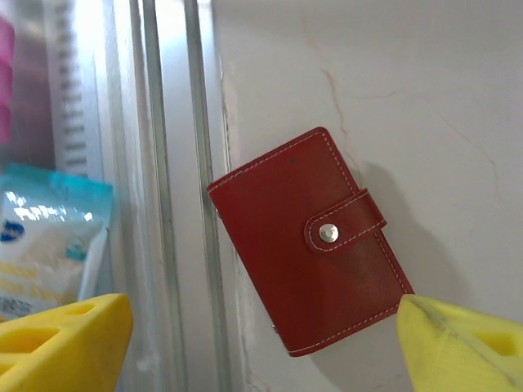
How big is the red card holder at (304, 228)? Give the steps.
Physical size: about 10.3 cm
Opposite edges: (268, 152), (358, 330)
Size in pixels = sqrt((358 - 268)^2 + (330 - 152)^2) = 199 px
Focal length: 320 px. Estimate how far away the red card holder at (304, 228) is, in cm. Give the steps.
Distance from the camera = focal length * physical size / size in pixels = 320 * 10.3 / 199 = 16.6 cm
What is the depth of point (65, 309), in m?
0.079
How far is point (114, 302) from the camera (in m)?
0.085
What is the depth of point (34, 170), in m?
0.230
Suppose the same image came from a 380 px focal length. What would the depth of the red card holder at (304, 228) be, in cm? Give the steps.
Distance from the camera = focal length * physical size / size in pixels = 380 * 10.3 / 199 = 19.7 cm
